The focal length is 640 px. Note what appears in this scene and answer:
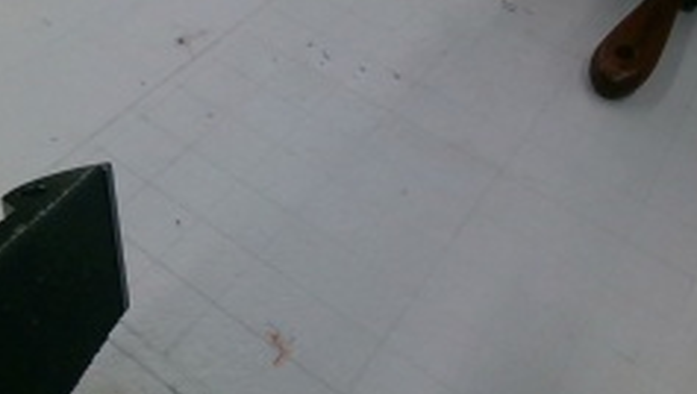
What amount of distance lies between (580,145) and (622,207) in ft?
0.097

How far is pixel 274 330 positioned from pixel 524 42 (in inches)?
6.63

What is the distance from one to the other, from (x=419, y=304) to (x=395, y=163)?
0.056m

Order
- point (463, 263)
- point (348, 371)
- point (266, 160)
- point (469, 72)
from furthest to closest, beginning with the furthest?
point (469, 72)
point (266, 160)
point (463, 263)
point (348, 371)

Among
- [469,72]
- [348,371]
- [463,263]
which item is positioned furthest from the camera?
[469,72]

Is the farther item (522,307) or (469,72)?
(469,72)

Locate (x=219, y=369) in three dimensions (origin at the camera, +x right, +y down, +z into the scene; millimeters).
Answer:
(-36, 48, 182)

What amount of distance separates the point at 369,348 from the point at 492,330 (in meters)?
0.038

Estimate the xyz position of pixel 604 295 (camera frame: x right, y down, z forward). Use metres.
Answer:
(0.081, 0.031, 0.203)

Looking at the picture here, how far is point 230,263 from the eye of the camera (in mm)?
202

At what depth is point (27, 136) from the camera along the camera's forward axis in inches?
8.91

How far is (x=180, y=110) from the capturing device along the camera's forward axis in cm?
23.9

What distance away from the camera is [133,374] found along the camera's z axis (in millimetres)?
179

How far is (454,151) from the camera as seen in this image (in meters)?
0.235

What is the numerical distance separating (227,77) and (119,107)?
0.138ft

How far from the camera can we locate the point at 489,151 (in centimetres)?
23.6

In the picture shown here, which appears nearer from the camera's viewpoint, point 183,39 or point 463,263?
point 463,263

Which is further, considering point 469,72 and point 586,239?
point 469,72

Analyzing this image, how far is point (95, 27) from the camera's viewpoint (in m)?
0.263

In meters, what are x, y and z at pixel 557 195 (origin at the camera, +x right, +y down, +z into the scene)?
(0.074, -0.001, 0.226)

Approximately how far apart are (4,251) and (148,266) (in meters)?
0.131

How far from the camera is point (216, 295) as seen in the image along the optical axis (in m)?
0.195

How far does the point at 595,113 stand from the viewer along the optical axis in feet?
0.826
